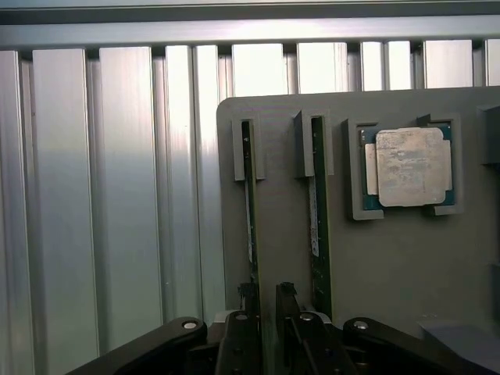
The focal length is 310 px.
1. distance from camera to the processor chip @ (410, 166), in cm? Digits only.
16.9
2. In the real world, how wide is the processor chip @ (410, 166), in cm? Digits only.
4.8
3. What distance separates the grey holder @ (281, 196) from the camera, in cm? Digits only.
18.1
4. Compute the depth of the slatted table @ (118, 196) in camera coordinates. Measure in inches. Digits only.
7.4
